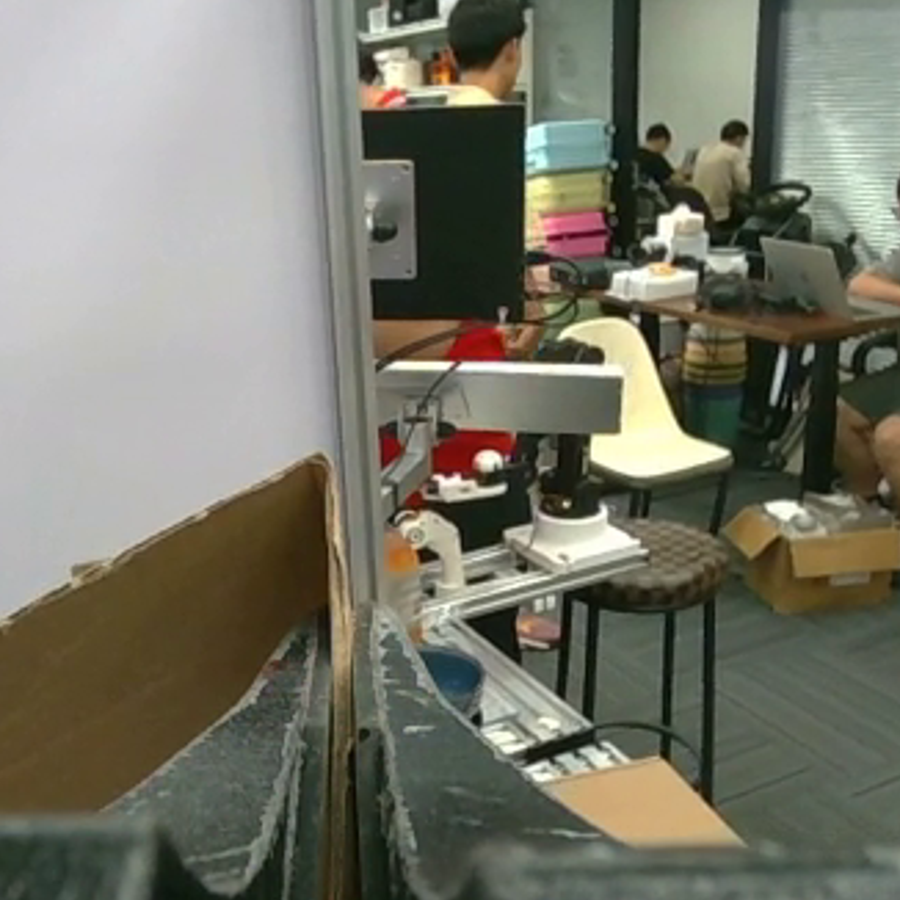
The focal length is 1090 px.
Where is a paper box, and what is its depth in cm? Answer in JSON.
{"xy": [821, 553], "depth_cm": 299.9}
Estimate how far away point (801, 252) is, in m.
3.131
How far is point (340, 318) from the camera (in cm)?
88.1
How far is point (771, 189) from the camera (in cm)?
432.7
